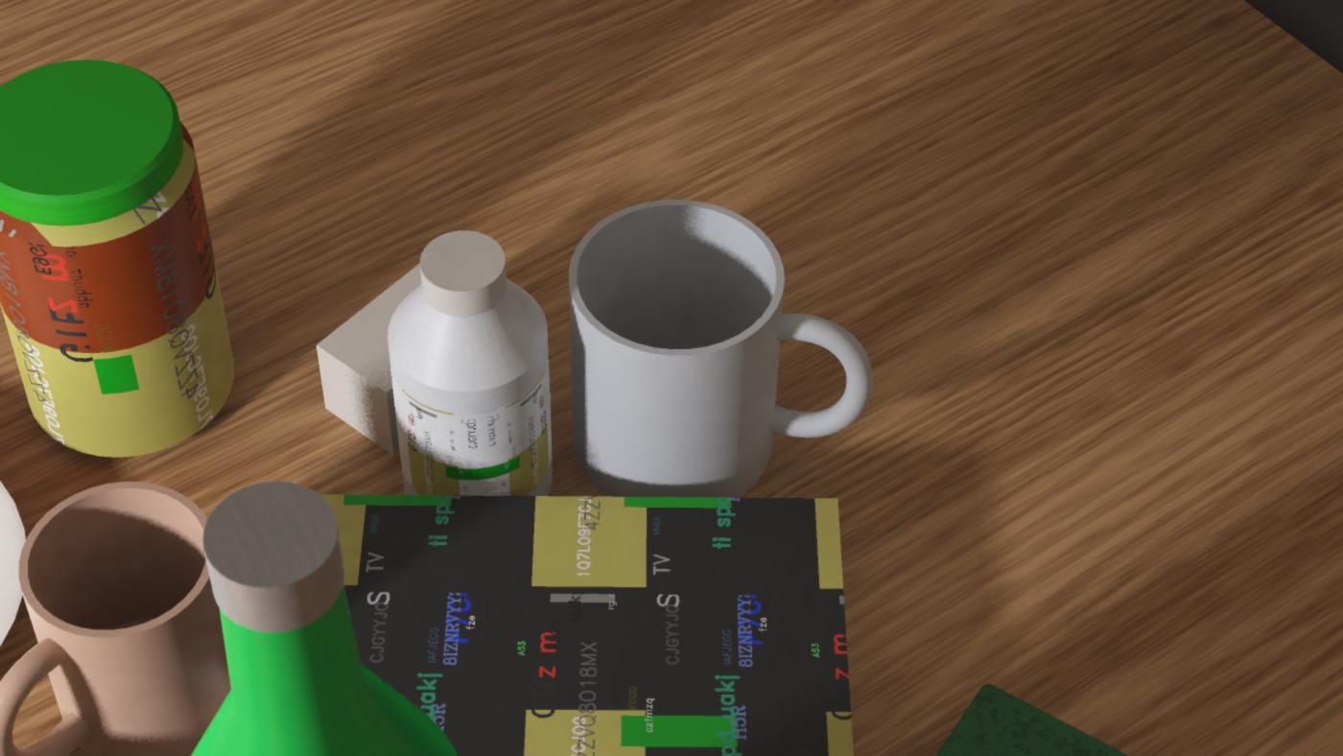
estimated depth of the bottle at x=471, y=376 (centimetres): 84.6
real distance the spot at x=552, y=222 to the mug at x=118, y=584 (centimetres): 26.2
the mug at x=118, y=584 distance to camera (centimetres): 86.0
the jar at x=108, y=261 depth from viewpoint (centimetres): 84.8
the jar at x=108, y=261 to the bottle at x=471, y=376 dist (centimetres): 13.6
range the spot at x=127, y=275 to the spot at x=383, y=415 (centimetres): 11.8
distance camera to the spot at x=580, y=546 (centimetres): 87.7
the spot at x=552, y=222 depth beyond the spot at x=127, y=275 (centimetres): 16.7
